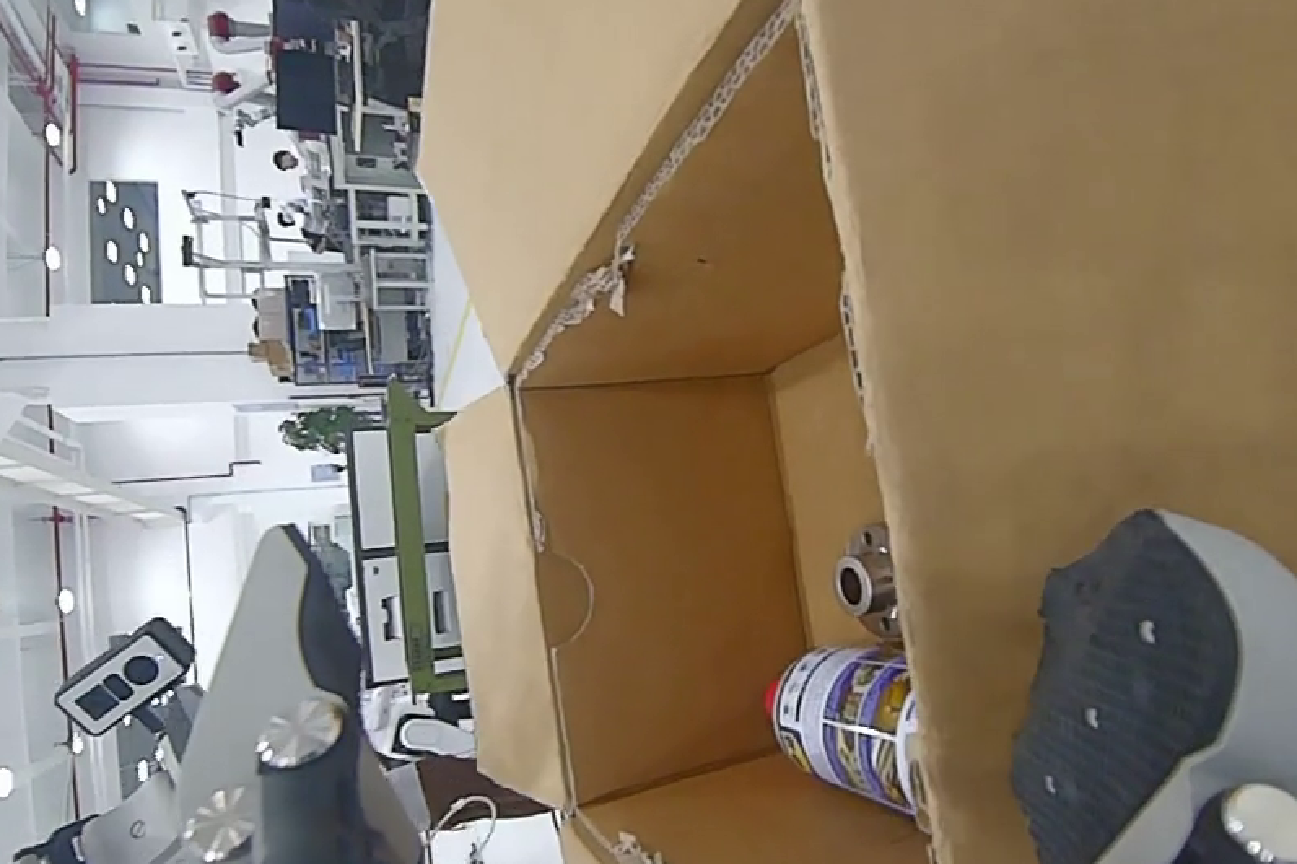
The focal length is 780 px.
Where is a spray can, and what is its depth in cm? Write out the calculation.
Position in the image: (840, 708)
Opposite edges: (841, 649), (847, 790)
Apparent size = sqrt((847 - 841)**2 + (790 - 649)**2) = 141 px
Actual size ~ 5.8 cm
Distance from the camera = focal length * actual size / apparent size = 780 * 5.8 / 141 = 32.1 cm
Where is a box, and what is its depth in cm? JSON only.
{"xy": [1187, 213], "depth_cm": 12.2}
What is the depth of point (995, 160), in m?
0.123
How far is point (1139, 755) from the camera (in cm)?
7.8
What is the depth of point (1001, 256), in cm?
12.2
